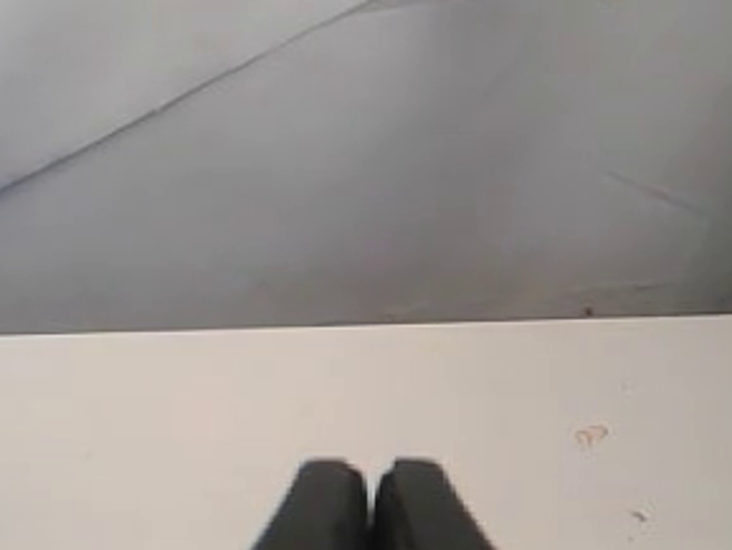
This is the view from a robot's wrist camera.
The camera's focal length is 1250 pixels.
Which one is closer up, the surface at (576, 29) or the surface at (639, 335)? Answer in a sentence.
The surface at (576, 29) and the surface at (639, 335) differ in depth, and the closer of them is the surface at (639, 335).

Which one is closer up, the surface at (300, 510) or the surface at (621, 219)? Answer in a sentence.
The surface at (300, 510) and the surface at (621, 219) differ in depth, and the closer of them is the surface at (300, 510).

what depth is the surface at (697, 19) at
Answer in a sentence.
The surface at (697, 19) sits 0.890 m from the camera.

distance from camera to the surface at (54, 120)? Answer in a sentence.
Looking through the camera, the surface at (54, 120) is about 0.922 m away.

